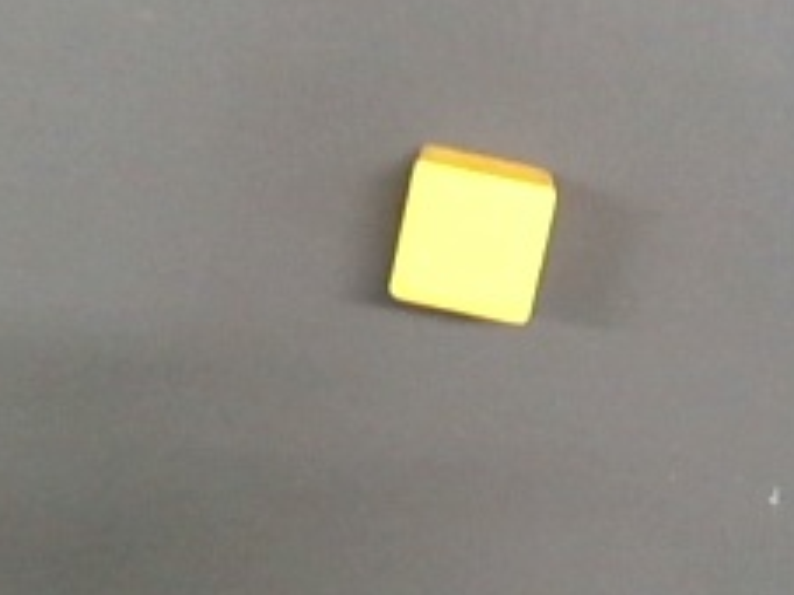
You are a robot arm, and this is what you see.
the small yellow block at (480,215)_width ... 5.0 centimeters
